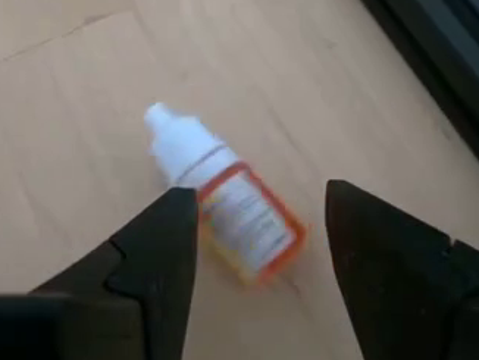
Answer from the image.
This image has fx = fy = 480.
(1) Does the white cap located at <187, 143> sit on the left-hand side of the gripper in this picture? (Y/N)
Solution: Y.
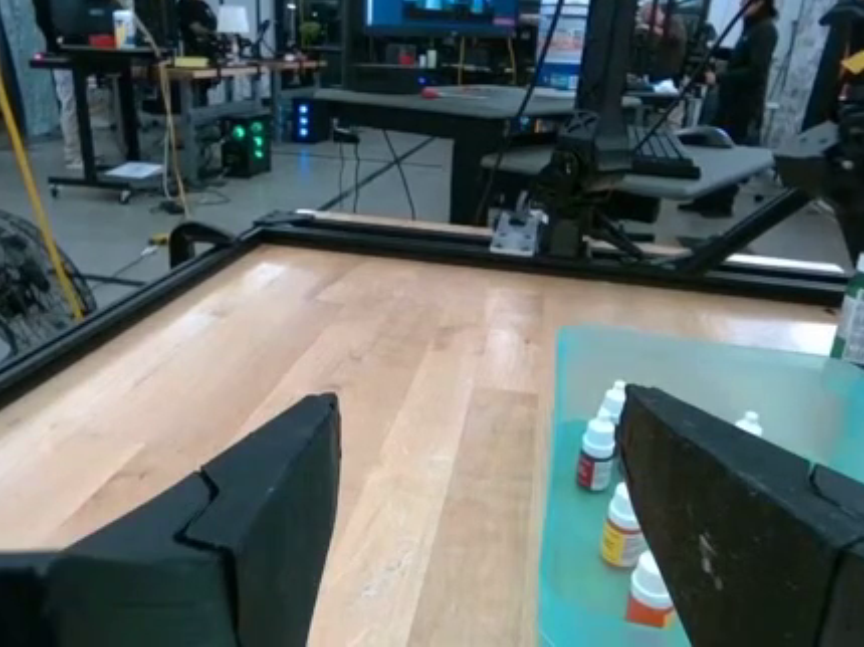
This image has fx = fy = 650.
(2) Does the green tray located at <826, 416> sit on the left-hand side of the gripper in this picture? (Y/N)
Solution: N.
